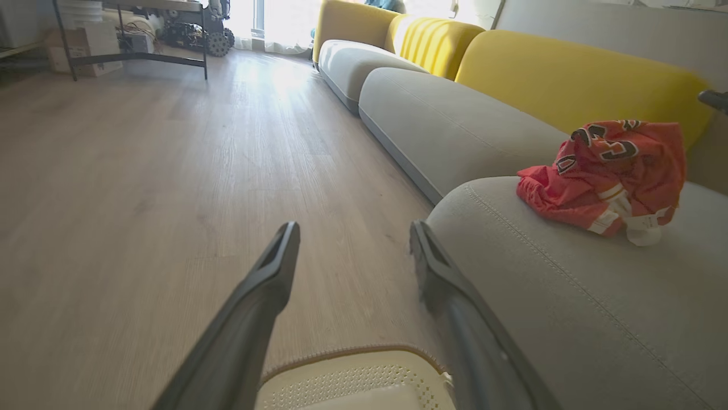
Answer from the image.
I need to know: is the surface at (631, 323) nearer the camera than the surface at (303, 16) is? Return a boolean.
true
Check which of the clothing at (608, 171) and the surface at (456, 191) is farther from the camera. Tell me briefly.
The surface at (456, 191) is the more distant one.
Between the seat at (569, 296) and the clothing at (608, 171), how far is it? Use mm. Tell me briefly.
Roughly 205 mm.
